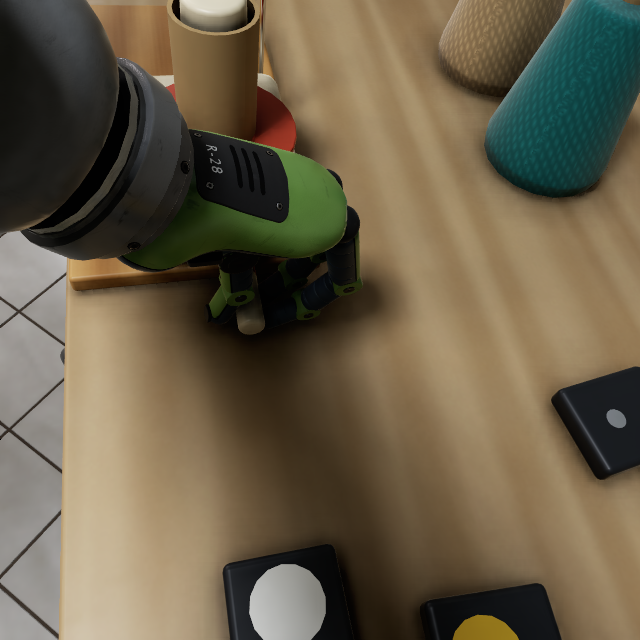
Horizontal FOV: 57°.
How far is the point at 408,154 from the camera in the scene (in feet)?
1.558

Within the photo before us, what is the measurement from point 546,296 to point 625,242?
0.096 metres

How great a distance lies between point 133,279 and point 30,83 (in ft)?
0.767

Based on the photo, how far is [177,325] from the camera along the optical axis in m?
0.363

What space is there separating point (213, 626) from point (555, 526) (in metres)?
0.189

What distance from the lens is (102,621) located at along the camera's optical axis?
0.894 feet

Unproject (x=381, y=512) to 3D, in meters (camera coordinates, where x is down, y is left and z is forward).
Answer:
(0.104, -0.033, 0.316)

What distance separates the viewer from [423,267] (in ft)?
1.352

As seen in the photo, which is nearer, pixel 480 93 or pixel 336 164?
pixel 336 164

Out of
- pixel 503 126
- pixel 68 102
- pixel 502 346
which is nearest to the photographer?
pixel 68 102

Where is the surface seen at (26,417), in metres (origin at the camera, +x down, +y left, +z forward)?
(0.199, 0.601, 1.193)

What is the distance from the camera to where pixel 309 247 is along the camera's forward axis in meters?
0.243

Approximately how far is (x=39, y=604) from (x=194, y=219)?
1.071m

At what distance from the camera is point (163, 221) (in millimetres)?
186

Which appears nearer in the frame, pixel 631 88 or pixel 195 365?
pixel 195 365

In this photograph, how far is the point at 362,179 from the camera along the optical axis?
45.3cm

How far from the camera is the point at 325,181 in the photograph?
250 millimetres

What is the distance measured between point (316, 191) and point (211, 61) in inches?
4.59

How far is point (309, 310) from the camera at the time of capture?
34.0 centimetres

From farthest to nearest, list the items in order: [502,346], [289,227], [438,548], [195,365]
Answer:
1. [502,346]
2. [195,365]
3. [438,548]
4. [289,227]

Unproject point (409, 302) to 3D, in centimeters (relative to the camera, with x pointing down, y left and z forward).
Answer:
(-1.2, -6.0, 39.4)

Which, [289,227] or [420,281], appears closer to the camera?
[289,227]

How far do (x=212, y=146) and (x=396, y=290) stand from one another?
0.210 meters
